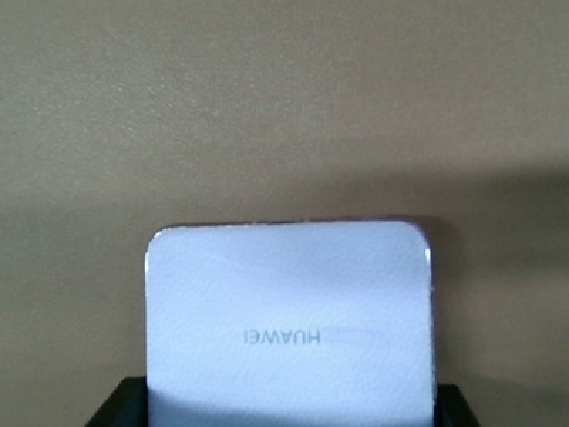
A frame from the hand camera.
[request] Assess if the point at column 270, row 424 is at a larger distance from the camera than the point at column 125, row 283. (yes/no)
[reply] No.
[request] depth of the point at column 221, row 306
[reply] Around 14.5 centimetres.
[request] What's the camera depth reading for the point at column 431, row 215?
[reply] Looks like 15.0 centimetres.
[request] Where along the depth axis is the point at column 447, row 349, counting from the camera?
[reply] Roughly 15.3 centimetres.
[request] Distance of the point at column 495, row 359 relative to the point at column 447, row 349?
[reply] About 1.4 centimetres, straight-line.
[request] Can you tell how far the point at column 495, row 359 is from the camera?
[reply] It's 15.1 centimetres away.
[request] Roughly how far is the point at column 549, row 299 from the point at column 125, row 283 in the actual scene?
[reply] ~12.3 centimetres
